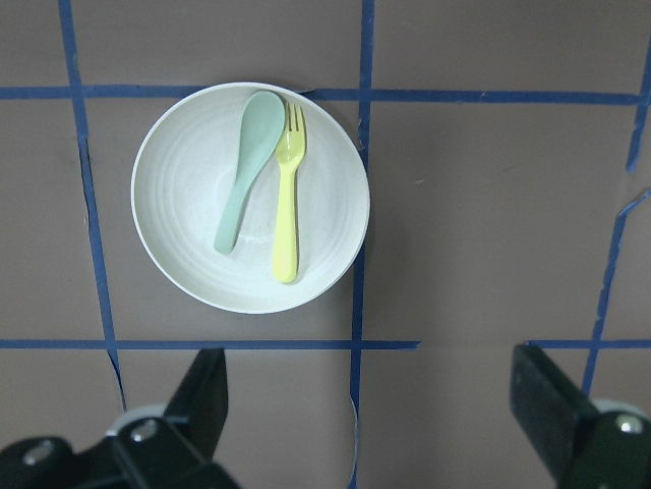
- the plate at column 186, row 160 up/down from approach axis (gripper frame) (metres; positive means up): 0.056
- the plate at column 186, row 160 left or right of hand: left
- lens-to-plate at column 186, row 160 distance (metres): 0.409
